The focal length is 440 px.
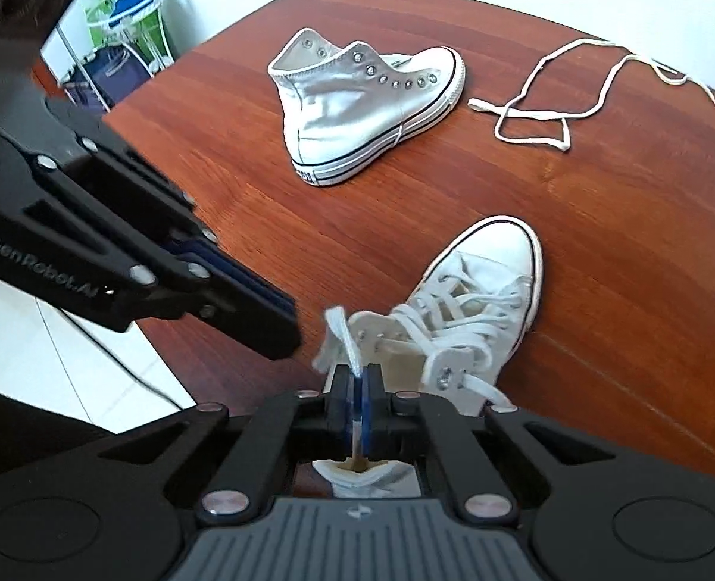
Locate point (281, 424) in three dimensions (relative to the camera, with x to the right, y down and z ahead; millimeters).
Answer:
(-16, 28, 88)

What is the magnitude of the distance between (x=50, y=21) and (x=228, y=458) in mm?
182

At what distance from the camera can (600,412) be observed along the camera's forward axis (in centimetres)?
28.5

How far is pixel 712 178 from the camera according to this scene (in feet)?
1.17

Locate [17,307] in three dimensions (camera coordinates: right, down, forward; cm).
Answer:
(-154.6, 9.9, 159.5)

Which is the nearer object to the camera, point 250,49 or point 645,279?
point 645,279

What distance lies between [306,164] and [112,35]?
141.6 centimetres

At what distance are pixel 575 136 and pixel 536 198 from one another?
0.11m

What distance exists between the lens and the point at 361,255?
0.40 meters

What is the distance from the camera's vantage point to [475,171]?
419 millimetres

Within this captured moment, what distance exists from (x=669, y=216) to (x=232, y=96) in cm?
57.3

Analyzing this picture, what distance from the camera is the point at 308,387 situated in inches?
13.48

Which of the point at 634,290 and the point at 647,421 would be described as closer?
the point at 647,421

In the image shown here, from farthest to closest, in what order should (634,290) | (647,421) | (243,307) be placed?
(634,290), (647,421), (243,307)

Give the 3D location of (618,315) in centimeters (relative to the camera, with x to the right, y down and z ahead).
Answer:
(21.1, 2.3, 31.7)

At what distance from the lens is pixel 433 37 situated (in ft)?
1.86

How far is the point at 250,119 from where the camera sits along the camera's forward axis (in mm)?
537

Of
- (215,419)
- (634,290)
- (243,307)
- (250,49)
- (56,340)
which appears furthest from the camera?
(56,340)

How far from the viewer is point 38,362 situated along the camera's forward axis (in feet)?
4.66

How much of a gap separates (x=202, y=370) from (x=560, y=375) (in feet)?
0.96

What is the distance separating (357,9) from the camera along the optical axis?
2.156 feet

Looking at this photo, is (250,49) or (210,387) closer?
(210,387)

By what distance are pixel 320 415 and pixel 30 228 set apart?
8.7cm
